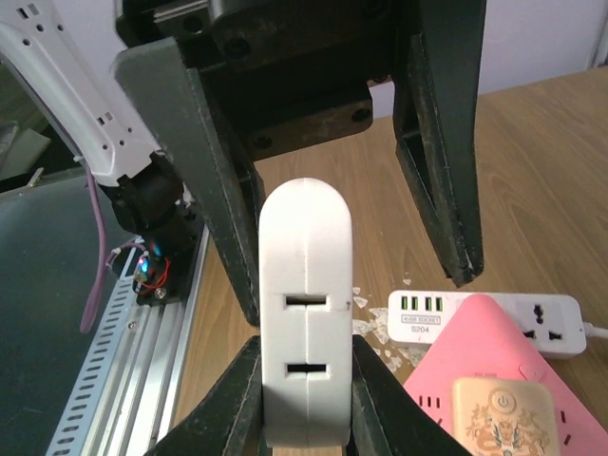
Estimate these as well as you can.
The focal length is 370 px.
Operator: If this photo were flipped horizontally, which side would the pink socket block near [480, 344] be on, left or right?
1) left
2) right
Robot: 1) left
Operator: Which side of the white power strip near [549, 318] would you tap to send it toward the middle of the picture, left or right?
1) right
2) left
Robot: 1) right
